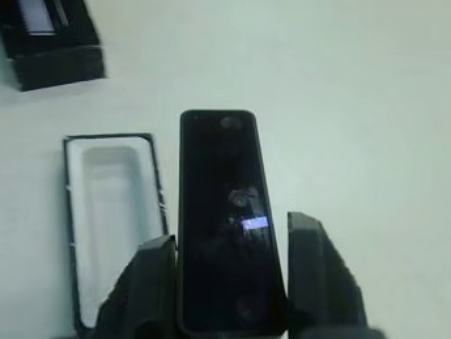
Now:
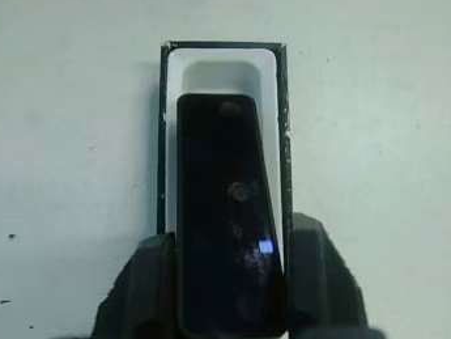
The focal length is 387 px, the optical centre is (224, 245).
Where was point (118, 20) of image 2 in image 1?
[25, 123]
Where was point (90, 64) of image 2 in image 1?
[6, 158]
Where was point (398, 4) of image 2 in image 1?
[233, 96]
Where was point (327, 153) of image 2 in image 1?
hidden
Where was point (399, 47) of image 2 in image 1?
hidden
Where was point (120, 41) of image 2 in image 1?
[28, 138]
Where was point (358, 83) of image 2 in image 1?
hidden
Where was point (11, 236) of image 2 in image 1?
out of view
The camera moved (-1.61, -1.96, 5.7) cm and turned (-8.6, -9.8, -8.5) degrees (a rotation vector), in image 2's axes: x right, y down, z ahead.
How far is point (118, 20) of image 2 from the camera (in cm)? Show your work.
Match in image 1: (25, 123)
Lens distortion: small
With the camera's turn undone = (25, 123) rotated by (8.6, 9.8, 8.5) degrees = (117, 42)
Shift in y = 42 - 20 = 22 px
Pixels from centre = 42 - 245 = -203 px
Depth = (focal length * move down - pixels from centre * move ahead) / shift = (387 * (-1.96) - (-203) * 5.7) / 22 = (-758.52 - (-1157.1)) / 22 = 398.58 / 22 = 18.1 cm
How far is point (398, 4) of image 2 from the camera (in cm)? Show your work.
Match in image 1: (233, 96)
Lens distortion: small
With the camera's turn undone = (233, 96) rotated by (8.6, 9.8, 8.5) degrees = (332, 28)
Shift in x = 332 - 398 = -66 px
Pixels from centre = 332 - 224 = 108 px
Depth = (focal length * move right - pixels from centre * move ahead) / shift = (387 * (-1.61) - 108 * 5.7) / (-66) = (-623.07 - 615.6) / (-66) = -1238.67 / (-66) = 18.8 cm
